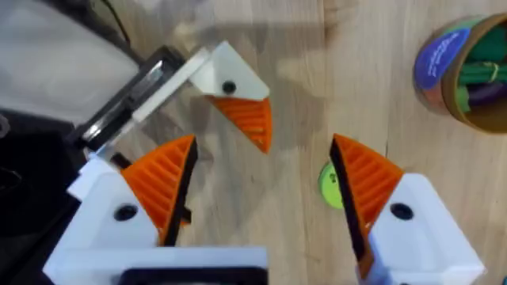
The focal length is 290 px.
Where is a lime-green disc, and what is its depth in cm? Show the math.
Pixel: (328, 178)
Edge pixels: (325, 165), (333, 206)
Apparent size = sqrt((333 - 325)^2 + (206 - 165)^2) = 42 px
Actual size: about 6.7 cm
Distance from the camera = focal length * actual size / apparent size = 290 * 6.7 / 42 = 46.3 cm
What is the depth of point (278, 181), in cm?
45.1
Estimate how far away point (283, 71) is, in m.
0.392
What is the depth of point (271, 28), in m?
0.372
